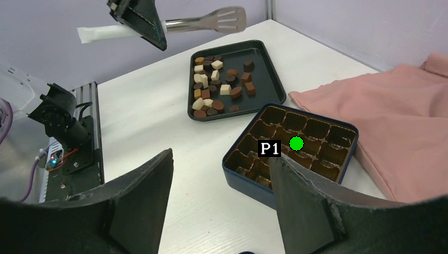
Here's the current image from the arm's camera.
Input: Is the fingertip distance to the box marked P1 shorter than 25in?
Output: Yes.
